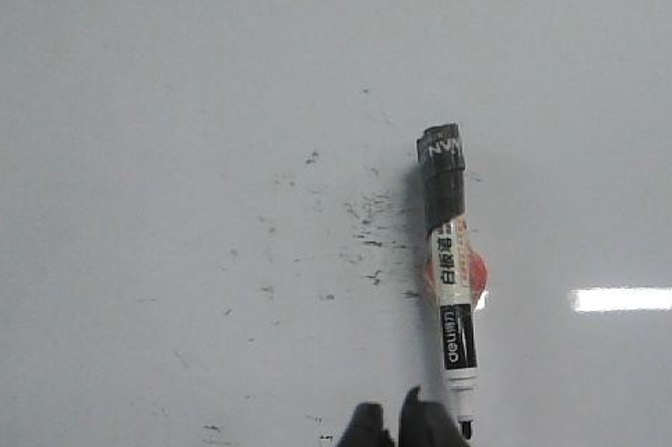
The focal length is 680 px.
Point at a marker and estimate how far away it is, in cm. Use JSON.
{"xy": [440, 160], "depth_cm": 29.5}
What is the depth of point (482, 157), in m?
0.325
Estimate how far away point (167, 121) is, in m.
0.329
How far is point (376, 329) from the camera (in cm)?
31.9
